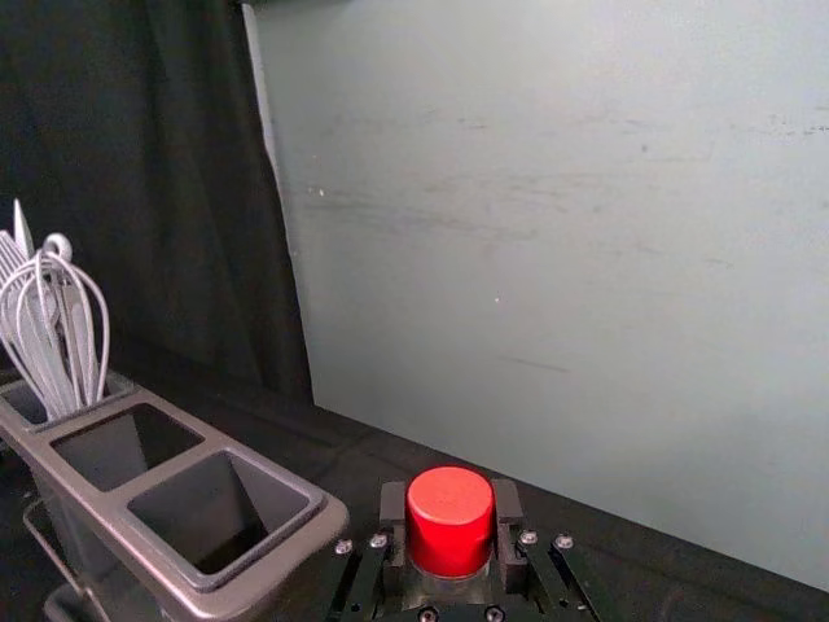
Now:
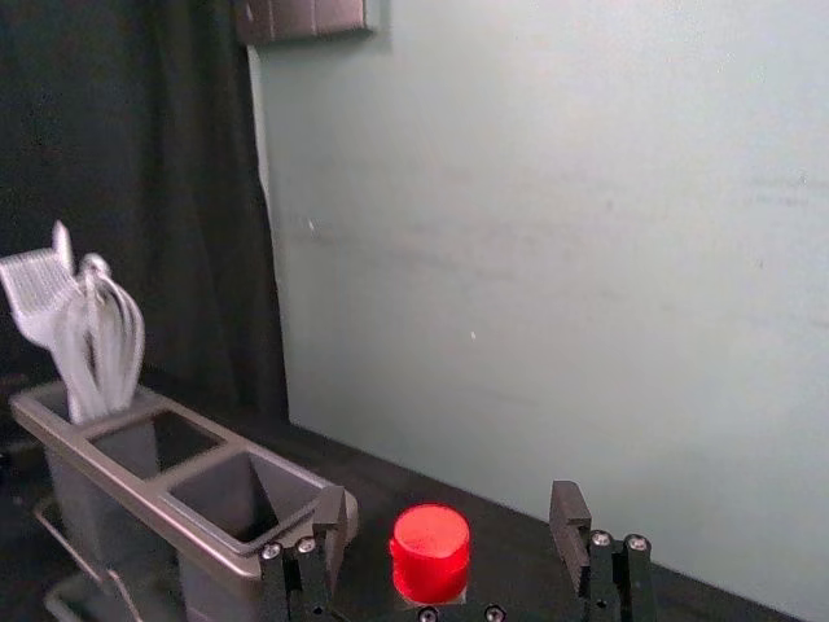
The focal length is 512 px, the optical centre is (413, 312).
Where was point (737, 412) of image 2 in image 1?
[795, 373]
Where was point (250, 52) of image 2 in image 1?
[245, 9]
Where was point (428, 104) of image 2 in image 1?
[436, 50]
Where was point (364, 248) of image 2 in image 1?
[378, 214]
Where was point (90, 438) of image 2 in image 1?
[52, 441]
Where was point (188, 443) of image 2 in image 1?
[169, 441]
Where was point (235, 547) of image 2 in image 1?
[193, 580]
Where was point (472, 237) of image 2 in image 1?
[492, 195]
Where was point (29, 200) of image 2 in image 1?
[27, 183]
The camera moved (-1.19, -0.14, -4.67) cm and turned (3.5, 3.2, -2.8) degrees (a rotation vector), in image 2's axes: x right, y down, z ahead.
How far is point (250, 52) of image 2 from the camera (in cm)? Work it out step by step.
Same point in image 1: (245, 9)
Lens distortion: small
Without the rotation = (245, 9) rotated by (-3.5, -3.2, 2.8) degrees = (233, 36)
Parallax in x = 233 − 250 = -17 px
Pixels from centre = 233 − 413 = -180 px
Depth = (focal length × move right − pixels from centre × move ahead) ÷ parallax = (512 × (-1.19) − (-180) × (-4.67)) ÷ (-17) = (-609.28 − 840.6) ÷ (-17) = -1449.88 ÷ (-17) = 85.3 cm
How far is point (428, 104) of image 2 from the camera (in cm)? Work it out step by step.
Same point in image 1: (436, 50)
Lens distortion: small
Without the rotation = (436, 50) rotated by (-3.5, -3.2, 2.8) degrees = (419, 89)
Parallax in y = 89 − 104 = -15 px
Pixels from centre = 89 − 312 = -223 px
Depth = (focal length × move down − pixels from centre × move ahead) ÷ parallax = (512 × (-0.14) − (-223) × (-4.67)) ÷ (-15) = (-71.68 − 1041.41) ÷ (-15) = -1113.09 ÷ (-15) = 74.2 cm
